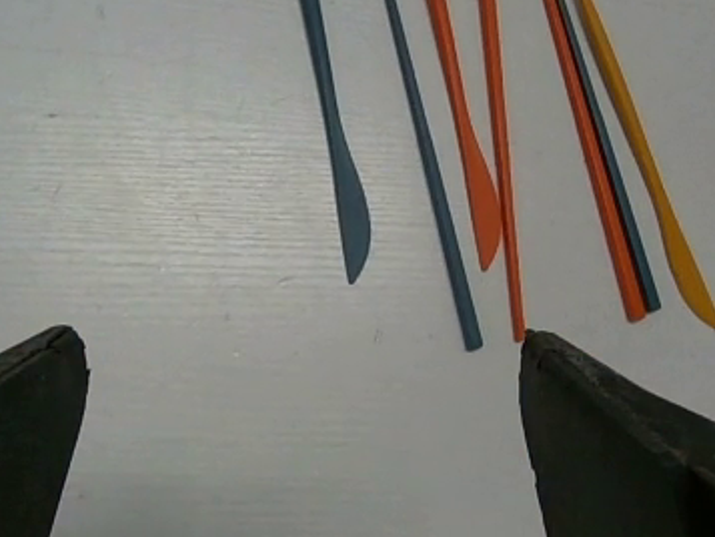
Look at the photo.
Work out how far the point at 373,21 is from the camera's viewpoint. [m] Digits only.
0.375

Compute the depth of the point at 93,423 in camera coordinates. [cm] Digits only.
32.3

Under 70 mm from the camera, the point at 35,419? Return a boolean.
False

